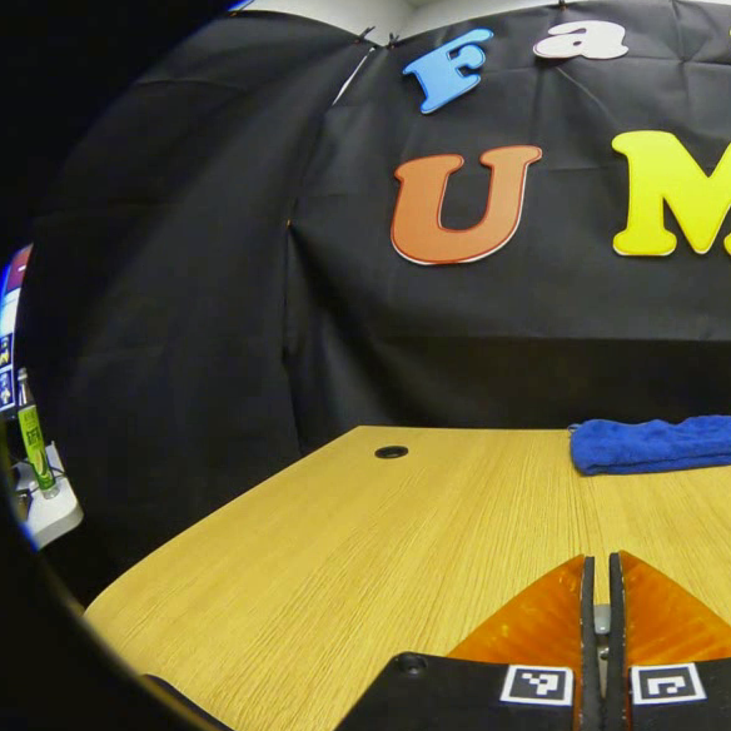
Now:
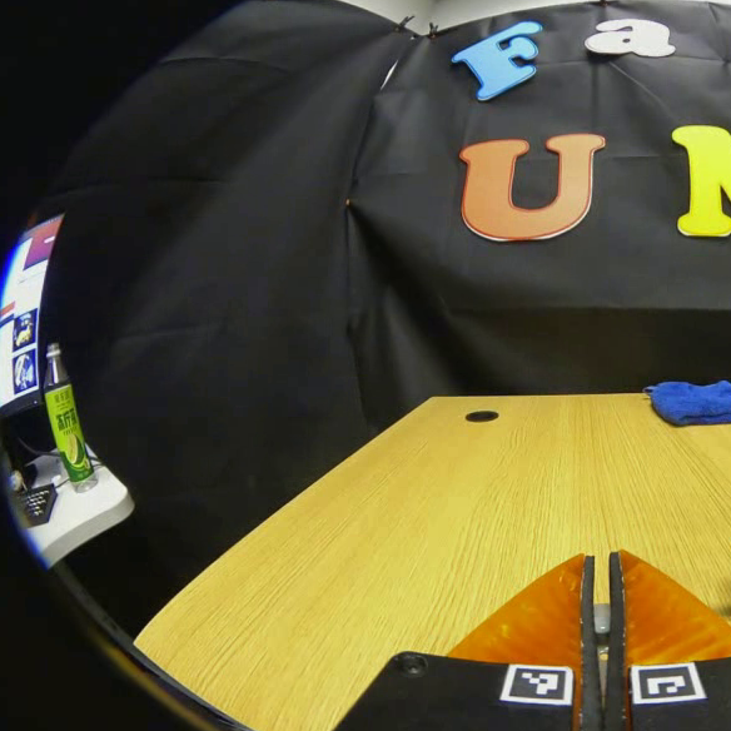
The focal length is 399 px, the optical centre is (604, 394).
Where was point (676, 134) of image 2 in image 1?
[617, 141]
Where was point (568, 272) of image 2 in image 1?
[495, 297]
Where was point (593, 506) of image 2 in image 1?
[439, 573]
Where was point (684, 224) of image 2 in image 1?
[620, 242]
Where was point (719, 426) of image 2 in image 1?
[631, 476]
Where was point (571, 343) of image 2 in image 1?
[494, 374]
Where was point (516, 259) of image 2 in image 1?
[441, 284]
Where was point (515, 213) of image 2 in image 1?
[442, 233]
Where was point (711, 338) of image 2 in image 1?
[647, 369]
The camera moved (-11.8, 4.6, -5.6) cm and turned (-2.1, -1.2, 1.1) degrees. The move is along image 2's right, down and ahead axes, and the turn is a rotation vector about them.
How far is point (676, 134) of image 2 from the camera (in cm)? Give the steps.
Same point in image 1: (617, 141)
Lens distortion: too large to triangulate
Depth by eye ≈ 65.4 cm
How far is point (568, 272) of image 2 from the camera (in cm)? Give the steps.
Same point in image 1: (495, 297)
Lens distortion: too large to triangulate
Depth by eye ≈ 71.3 cm
